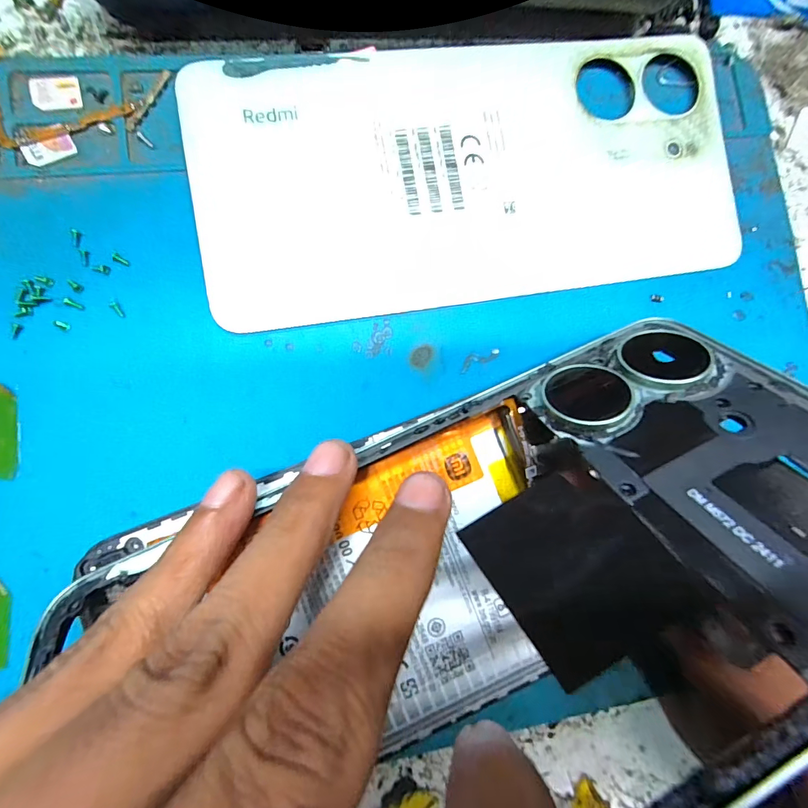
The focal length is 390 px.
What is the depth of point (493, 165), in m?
0.114
